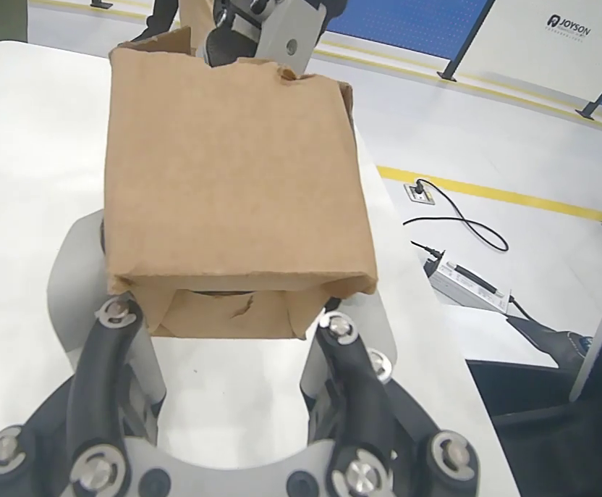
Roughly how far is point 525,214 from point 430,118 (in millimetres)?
930

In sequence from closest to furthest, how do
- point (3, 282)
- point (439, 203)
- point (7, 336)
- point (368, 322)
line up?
point (368, 322) → point (7, 336) → point (3, 282) → point (439, 203)

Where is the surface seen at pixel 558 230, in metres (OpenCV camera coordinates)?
(1.244, -0.091, 1.893)

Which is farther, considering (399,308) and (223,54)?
(399,308)

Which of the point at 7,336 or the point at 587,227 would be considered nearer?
the point at 7,336

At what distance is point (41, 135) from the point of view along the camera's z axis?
1.092ft

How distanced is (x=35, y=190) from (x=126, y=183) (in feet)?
0.931

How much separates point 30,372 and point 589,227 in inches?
96.52

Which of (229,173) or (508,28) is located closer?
(229,173)

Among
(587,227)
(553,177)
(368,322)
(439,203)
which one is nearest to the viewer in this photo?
(368,322)

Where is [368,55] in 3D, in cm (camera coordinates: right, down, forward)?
(56.5, -161.0, 298.9)

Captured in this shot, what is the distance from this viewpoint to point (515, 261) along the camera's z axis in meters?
1.618

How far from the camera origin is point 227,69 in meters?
0.111

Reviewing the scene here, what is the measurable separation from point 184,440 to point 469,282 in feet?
4.109

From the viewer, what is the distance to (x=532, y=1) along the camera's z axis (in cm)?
283.9

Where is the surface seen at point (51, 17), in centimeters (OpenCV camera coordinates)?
(-170.0, -161.7, 202.1)

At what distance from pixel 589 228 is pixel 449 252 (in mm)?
986

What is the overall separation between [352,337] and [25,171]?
360mm

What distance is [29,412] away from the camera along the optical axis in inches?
6.84

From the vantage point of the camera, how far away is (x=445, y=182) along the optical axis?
1.934m

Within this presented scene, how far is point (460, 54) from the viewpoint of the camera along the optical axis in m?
3.070

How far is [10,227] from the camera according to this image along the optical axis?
0.247 metres

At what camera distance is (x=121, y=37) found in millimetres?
2067
